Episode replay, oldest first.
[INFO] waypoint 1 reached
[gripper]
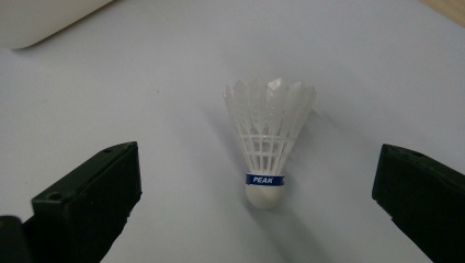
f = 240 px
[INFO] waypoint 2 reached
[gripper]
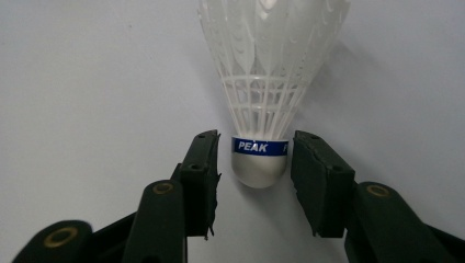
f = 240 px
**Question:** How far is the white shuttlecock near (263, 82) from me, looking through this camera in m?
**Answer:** ~0.076 m.

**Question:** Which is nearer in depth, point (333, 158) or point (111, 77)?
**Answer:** Point (333, 158).

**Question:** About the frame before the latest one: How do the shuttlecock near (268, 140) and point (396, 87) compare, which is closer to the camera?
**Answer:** The shuttlecock near (268, 140).

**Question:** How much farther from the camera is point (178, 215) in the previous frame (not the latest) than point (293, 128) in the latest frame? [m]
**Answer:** 0.045 m.

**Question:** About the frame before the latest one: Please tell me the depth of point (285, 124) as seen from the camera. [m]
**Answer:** ~0.142 m.

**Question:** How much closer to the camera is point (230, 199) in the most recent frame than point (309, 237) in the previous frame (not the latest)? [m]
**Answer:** 0.036 m.

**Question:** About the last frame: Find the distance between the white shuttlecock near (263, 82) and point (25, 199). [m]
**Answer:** ~0.161 m.

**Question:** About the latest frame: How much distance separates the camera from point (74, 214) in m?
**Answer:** ~0.134 m.

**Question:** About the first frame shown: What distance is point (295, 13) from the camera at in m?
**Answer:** ~0.227 m.

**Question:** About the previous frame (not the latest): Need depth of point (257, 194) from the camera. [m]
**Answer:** ~0.149 m.

